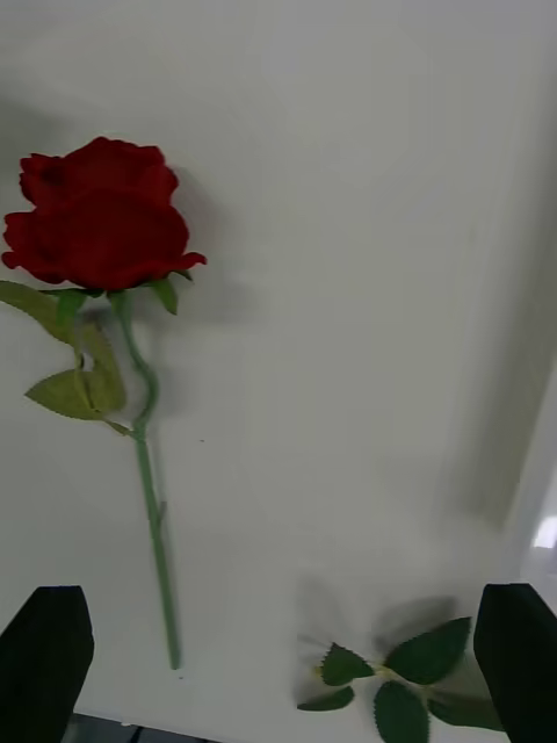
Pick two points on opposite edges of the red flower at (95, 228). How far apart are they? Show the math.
Actual span ≈ 5.8 cm
Edge pixels: (76, 151), (111, 289)
Apparent span = √((111 - 76)² + (289 - 151)²) = 142 px
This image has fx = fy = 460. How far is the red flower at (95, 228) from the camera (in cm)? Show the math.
Distance = focal length × actual span / apparent span = 460 × 5.8 / 142 = 18.8 cm
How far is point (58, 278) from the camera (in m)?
0.21
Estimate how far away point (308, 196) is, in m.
0.23
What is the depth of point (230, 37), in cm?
21.8
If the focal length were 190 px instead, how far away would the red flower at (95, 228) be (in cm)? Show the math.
Distance = focal length × actual span / apparent span = 190 × 5.8 / 142 = 7.8 cm
